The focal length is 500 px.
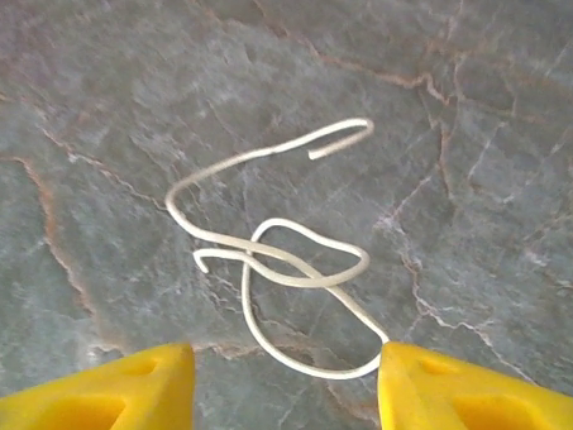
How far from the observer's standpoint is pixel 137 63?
0.185 meters

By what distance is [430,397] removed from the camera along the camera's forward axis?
0.071m

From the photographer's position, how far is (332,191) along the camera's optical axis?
148mm

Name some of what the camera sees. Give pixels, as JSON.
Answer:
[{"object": "strand", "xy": [275, 261]}]

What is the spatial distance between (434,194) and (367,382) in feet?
0.183

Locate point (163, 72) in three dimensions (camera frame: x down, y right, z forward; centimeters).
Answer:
(-5.3, -4.6, 18.1)

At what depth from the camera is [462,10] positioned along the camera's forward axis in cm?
17.2

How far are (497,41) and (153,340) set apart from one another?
0.476 feet

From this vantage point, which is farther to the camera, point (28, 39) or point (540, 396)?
point (28, 39)

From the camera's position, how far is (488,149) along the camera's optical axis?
0.146 metres

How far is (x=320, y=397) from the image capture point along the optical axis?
0.407 feet

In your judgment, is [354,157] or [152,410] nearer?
[152,410]

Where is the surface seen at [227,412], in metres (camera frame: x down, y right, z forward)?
(0.049, -0.015, 0.126)

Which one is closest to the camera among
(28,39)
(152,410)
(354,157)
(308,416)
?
(152,410)

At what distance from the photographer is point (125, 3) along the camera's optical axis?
20.2cm

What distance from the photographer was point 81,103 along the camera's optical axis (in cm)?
18.0

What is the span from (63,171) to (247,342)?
3.48 inches

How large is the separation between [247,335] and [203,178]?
0.171 ft
